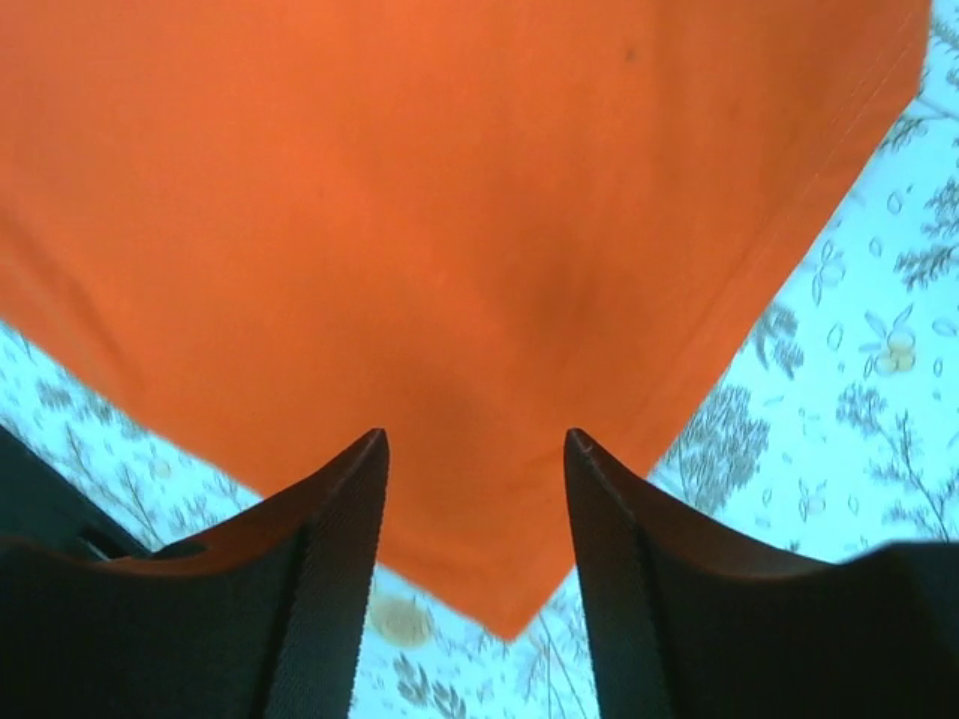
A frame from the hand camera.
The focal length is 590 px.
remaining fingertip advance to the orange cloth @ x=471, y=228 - 0.102 meters
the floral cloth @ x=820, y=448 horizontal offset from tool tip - Right 0.135 meters
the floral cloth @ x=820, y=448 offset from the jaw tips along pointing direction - 0.042 meters
